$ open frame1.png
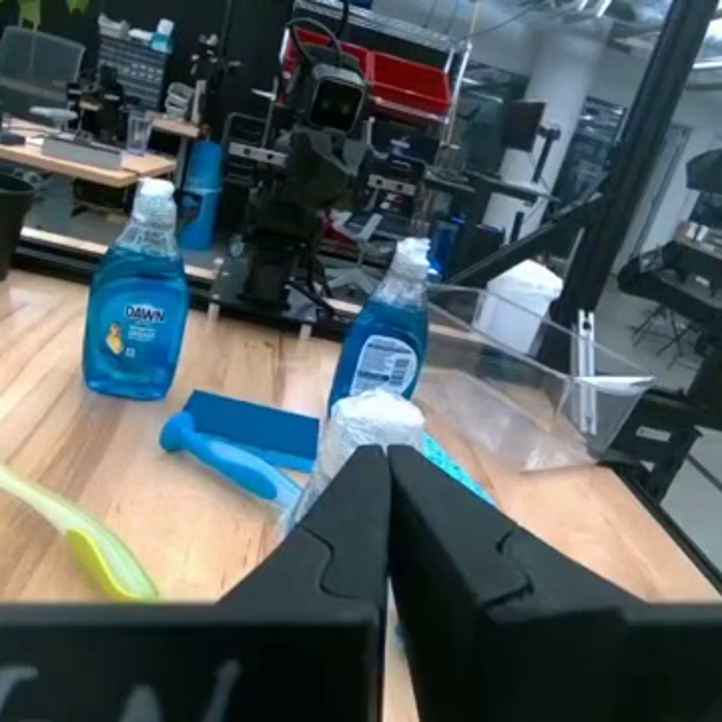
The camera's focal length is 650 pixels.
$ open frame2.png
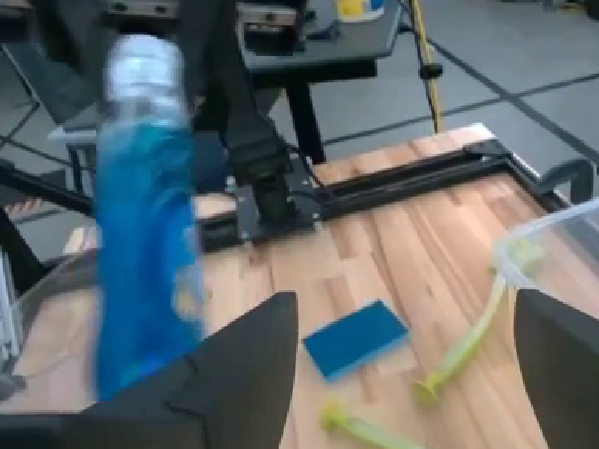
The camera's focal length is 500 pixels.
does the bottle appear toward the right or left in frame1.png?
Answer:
left
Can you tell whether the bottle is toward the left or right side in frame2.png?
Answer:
left
